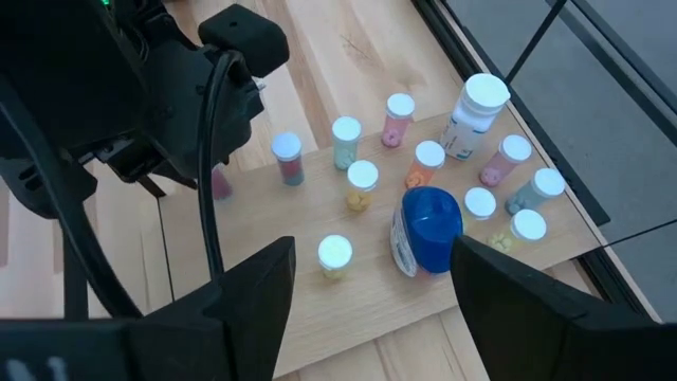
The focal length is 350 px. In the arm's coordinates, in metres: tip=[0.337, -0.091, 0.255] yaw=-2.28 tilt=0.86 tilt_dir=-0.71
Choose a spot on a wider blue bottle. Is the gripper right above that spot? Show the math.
Wider blue bottle: at (426, 228)
Going straight down, the gripper lands at: (351, 333)
Gap right in the picture ≈ 0.051 m
Gap up in the picture ≈ 0.059 m
Picture right, in the arm's axes = (cos(yaw), sin(yaw)) = (cos(-2.28), sin(-2.28)) = (-0.651, -0.759)
Picture up, in the arm's axes = (-sin(yaw), cos(yaw)) = (0.759, -0.651)
Move = gap right · picture right + gap up · picture up = 0.051 · (-0.651, -0.759) + 0.059 · (0.759, -0.651) = (0.012, -0.077) m
Target = tip + move = (0.337, -0.091) + (0.012, -0.077) = (0.349, -0.168) m
Distance to move = √(0.012² + (-0.077)²) = 0.078 m
Lined up (within 0.02 m)? 0.078 ≥ 0.02, so no
